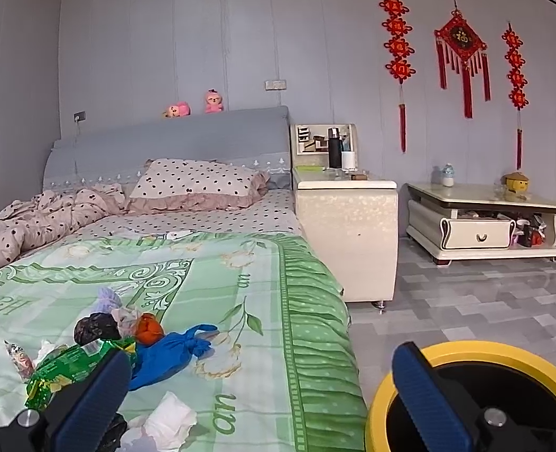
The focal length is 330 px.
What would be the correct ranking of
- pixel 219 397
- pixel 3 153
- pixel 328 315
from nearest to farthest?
pixel 219 397 → pixel 328 315 → pixel 3 153

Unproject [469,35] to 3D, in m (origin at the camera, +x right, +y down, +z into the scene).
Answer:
(1.693, -1.726, 2.139)

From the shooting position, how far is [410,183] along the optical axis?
248.6 centimetres

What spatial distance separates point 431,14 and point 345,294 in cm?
246.9

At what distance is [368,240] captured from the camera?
1.403 m

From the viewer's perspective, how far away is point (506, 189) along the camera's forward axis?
2300 mm

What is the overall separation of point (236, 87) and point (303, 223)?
149.1 cm

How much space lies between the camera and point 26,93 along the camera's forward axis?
74.51 inches

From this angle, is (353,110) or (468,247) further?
(353,110)

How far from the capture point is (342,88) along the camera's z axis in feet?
7.669

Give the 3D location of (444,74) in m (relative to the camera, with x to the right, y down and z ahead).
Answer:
(1.393, -1.297, 2.257)

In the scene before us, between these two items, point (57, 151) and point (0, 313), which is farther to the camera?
point (57, 151)

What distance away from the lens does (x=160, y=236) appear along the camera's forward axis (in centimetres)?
126.0

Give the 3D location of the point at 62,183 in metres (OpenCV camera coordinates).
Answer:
(-1.688, -0.377, 2.146)

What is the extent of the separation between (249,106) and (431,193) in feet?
4.830

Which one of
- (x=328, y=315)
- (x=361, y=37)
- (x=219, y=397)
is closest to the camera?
(x=219, y=397)

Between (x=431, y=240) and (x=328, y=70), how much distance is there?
146.9cm

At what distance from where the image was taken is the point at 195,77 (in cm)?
233.5

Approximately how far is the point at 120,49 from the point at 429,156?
2.736 metres

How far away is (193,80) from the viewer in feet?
7.684

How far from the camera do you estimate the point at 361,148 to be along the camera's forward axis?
245.0cm

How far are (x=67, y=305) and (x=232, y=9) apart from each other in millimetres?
2500

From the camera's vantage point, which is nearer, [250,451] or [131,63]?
[250,451]
